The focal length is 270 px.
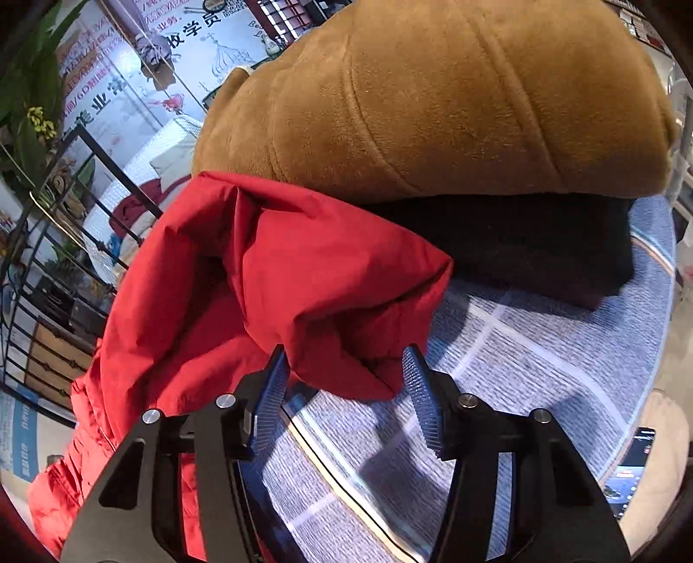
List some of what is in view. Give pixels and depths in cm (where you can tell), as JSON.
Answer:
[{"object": "folded brown garment", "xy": [433, 87]}, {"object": "blue checked cloth", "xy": [541, 368], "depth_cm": 14.1}]

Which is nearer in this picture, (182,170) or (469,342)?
(469,342)

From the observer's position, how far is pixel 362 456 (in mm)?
167

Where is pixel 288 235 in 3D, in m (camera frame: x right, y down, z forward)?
(-0.027, -0.022, 0.127)

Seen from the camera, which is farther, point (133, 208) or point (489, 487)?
point (133, 208)

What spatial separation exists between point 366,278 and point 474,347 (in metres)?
0.119

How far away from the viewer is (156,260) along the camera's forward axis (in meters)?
0.125

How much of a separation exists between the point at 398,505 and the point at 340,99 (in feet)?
0.798

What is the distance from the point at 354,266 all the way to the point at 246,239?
0.066 metres

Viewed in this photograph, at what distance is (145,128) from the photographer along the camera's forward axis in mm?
1532

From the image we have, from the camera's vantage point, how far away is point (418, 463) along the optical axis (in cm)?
14.7

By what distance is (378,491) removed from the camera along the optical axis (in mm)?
146

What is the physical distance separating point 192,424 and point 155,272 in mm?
97

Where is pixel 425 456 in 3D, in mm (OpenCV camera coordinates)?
(55, 119, 148)

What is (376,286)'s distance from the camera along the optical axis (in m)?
0.116

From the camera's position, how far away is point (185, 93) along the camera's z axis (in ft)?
5.270

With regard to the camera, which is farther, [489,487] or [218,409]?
[218,409]

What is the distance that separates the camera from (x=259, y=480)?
0.186m
